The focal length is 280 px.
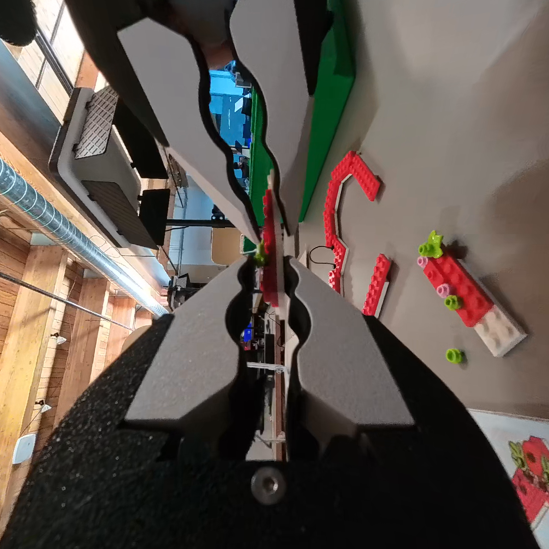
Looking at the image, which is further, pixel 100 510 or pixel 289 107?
pixel 289 107

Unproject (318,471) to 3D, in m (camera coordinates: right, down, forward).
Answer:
(0.008, 0.036, 0.050)

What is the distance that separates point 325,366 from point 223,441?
10.2 centimetres

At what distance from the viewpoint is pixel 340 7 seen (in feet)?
1.176

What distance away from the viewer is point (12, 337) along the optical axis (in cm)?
299.9

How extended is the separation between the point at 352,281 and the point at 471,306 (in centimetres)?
16.0

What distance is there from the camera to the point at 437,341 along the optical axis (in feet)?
0.541

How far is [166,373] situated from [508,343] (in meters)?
0.133

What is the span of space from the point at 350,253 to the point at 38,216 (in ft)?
10.161

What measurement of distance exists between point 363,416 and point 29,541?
0.064 meters

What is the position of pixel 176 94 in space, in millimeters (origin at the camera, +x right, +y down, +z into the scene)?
(-40, -72, 118)

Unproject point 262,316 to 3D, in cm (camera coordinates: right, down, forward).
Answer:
(-18.9, 62.0, 405.9)

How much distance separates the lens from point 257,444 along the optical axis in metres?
4.252

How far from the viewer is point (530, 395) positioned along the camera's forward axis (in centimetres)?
11.2

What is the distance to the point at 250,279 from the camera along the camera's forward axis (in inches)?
5.03

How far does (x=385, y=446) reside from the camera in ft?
0.191

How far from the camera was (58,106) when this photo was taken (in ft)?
12.493

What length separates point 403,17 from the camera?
0.224 meters

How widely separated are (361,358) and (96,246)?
441.0cm
